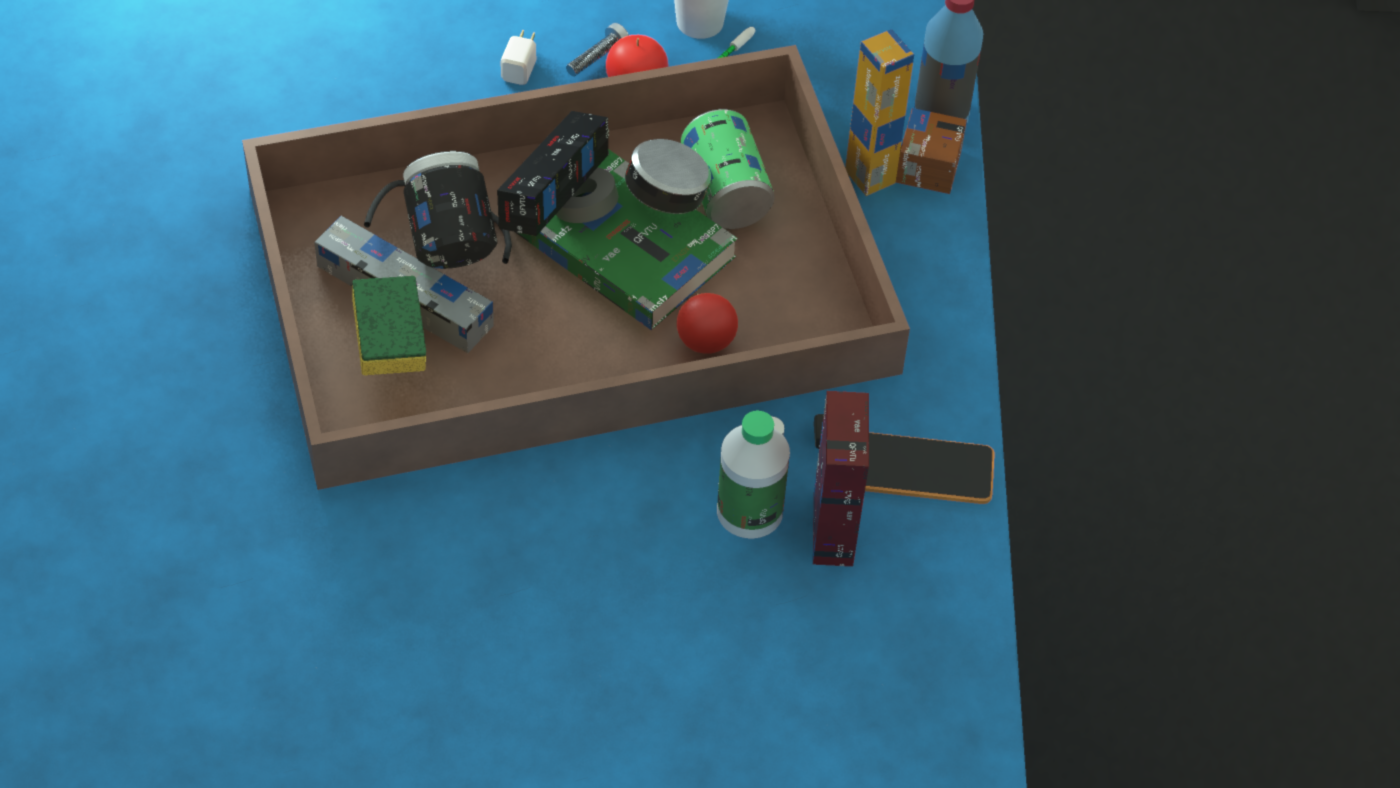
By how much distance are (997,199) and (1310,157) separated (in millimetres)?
456

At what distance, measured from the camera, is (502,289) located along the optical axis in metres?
2.725

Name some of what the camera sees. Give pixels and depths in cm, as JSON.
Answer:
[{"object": "box", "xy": [840, 478], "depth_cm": 242.3}, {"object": "sponge", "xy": [389, 325], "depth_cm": 260.1}]

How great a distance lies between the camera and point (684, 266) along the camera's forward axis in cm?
271.4

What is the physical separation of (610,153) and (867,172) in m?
0.273

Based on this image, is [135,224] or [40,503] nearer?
[40,503]

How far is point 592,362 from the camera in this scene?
267.4cm

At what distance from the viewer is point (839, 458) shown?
2.410 m

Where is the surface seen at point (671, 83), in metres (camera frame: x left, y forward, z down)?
(0.031, 2.829, -0.333)

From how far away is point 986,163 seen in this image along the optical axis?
144.50 inches

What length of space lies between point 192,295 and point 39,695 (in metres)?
0.481

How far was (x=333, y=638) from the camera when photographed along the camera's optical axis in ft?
8.110

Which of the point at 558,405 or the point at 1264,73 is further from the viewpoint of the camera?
the point at 1264,73

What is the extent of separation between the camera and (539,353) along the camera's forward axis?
105.42 inches

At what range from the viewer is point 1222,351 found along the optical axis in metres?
3.488

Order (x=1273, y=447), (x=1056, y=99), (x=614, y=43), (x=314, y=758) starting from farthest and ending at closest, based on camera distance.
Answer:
(x=1056, y=99) → (x=1273, y=447) → (x=614, y=43) → (x=314, y=758)

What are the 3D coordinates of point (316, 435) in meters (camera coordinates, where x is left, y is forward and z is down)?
(0.366, 2.518, 0.040)

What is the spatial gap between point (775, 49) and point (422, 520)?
67.1cm
